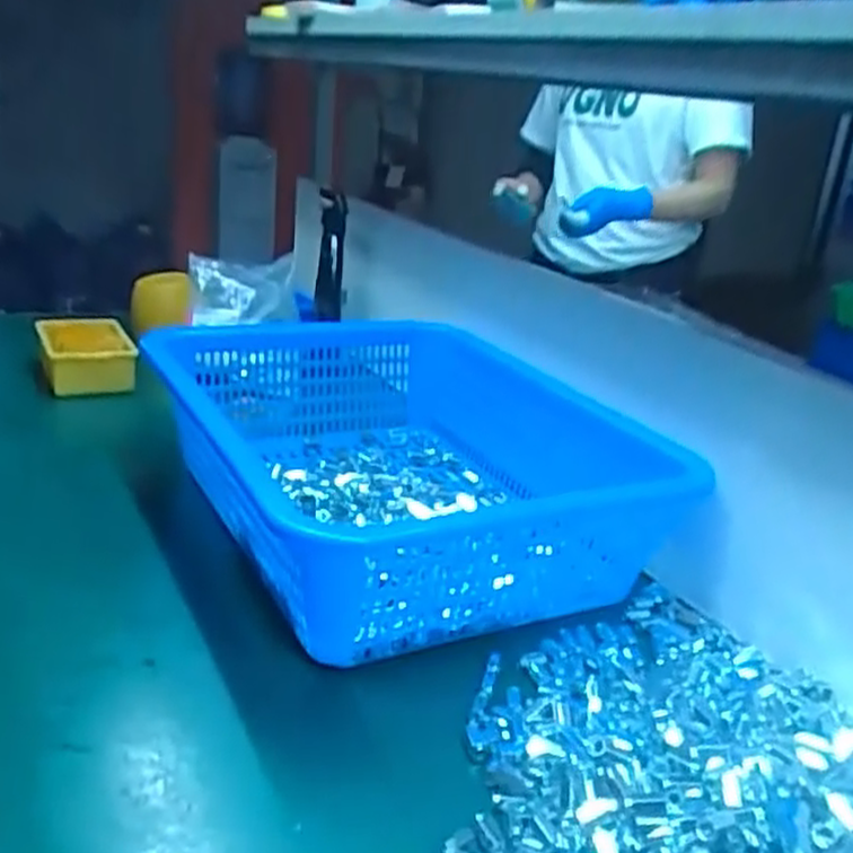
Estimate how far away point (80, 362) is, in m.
1.018
